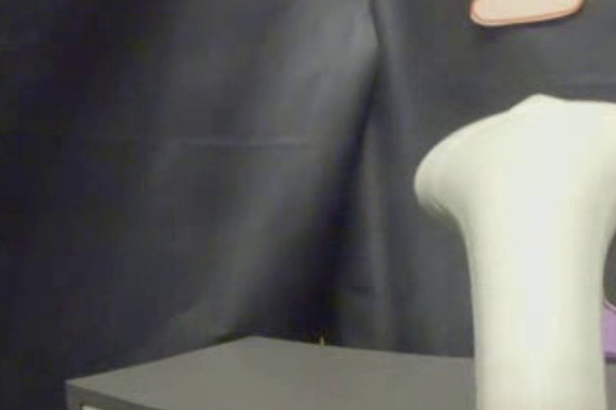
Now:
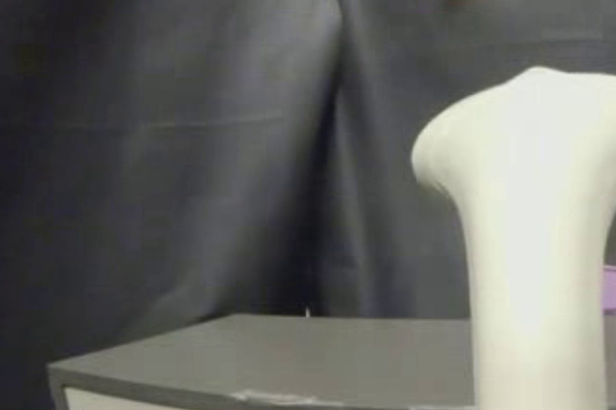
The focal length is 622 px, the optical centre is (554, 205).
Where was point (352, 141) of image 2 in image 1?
[380, 171]
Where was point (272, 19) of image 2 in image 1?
[310, 42]
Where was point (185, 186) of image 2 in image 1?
[211, 207]
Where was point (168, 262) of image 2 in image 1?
[188, 281]
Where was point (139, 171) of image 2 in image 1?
[166, 188]
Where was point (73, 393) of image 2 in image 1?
out of view
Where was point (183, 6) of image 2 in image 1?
[221, 23]
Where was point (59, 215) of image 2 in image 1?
[82, 227]
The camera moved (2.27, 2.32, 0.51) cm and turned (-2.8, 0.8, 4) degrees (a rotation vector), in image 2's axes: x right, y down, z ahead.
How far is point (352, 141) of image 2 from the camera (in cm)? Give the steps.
In image 1: (380, 171)
Lens distortion: too large to triangulate
Depth ≈ 82.3 cm
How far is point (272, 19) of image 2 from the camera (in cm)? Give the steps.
In image 1: (310, 42)
Lens distortion: too large to triangulate
Depth ≈ 73.9 cm
